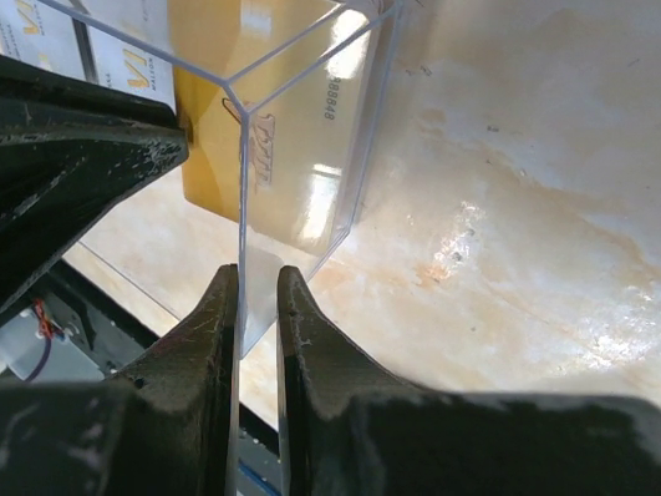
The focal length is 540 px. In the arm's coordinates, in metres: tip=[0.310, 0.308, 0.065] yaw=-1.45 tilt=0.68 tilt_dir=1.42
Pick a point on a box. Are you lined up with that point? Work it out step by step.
Box: pixel (164, 4)
Going straight down, the gripper lands at: (331, 209)
Error right in the image: about -0.063 m
Error up in the image: about 0.051 m
Image right, in the arm's axes = (cos(yaw), sin(yaw)) = (cos(-1.45), sin(-1.45)) = (0.121, -0.993)
Image up, in the arm's axes = (-sin(yaw), cos(yaw)) = (0.993, 0.121)
Move = error right * image right + error up * image up = -0.063 * (0.121, -0.993) + 0.051 * (0.993, 0.121) = (0.043, 0.069) m
New position = tip + move = (0.310, 0.308) + (0.043, 0.069) = (0.353, 0.377) m
Distance to move = sqrt(0.043^2 + 0.069^2) = 0.081 m
Lined up (within 0.02 m)? 0.081 >= 0.02, so no
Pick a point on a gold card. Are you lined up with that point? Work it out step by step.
Gold card: pixel (242, 15)
Going straight down, the gripper lands at: (331, 209)
Error right in the image: about -0.028 m
Error up in the image: about 0.057 m
Image right, in the arm's axes = (cos(yaw), sin(yaw)) = (cos(-1.45), sin(-1.45)) = (0.121, -0.993)
Image up, in the arm's axes = (-sin(yaw), cos(yaw)) = (0.993, 0.121)
Move = error right * image right + error up * image up = -0.028 * (0.121, -0.993) + 0.057 * (0.993, 0.121) = (0.053, 0.035) m
New position = tip + move = (0.310, 0.308) + (0.053, 0.035) = (0.363, 0.343) m
Distance to move = sqrt(0.053^2 + 0.035^2) = 0.064 m
Lined up (within 0.02 m)? 0.064 >= 0.02, so no
